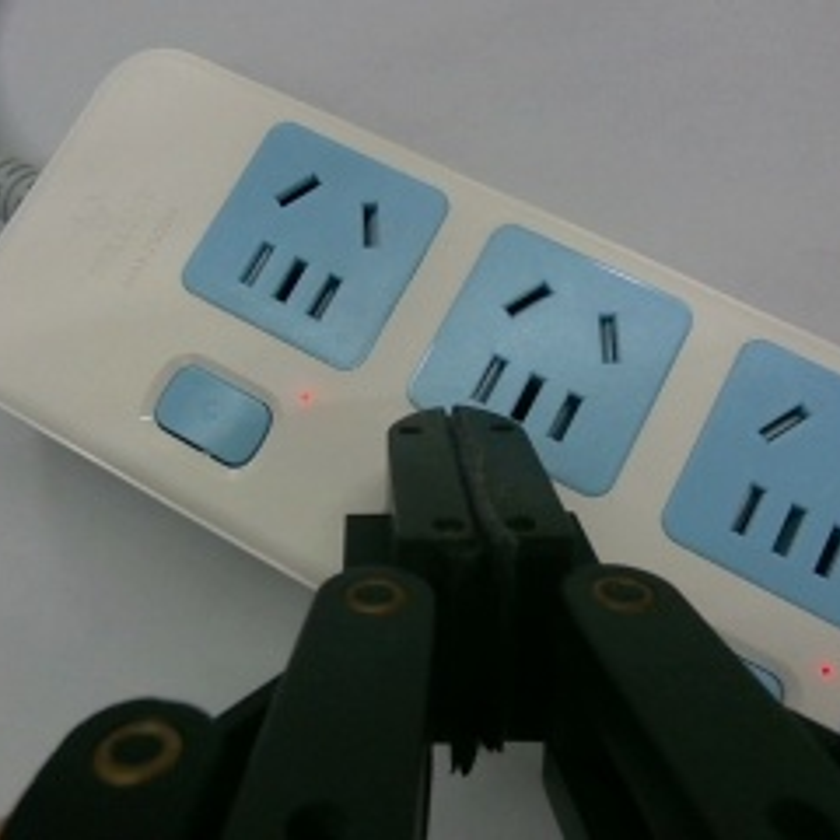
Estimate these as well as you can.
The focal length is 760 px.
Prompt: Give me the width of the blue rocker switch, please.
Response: 0.011 metres

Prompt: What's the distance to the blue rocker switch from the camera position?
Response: 0.121 metres

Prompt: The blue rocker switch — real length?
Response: 0.018 metres

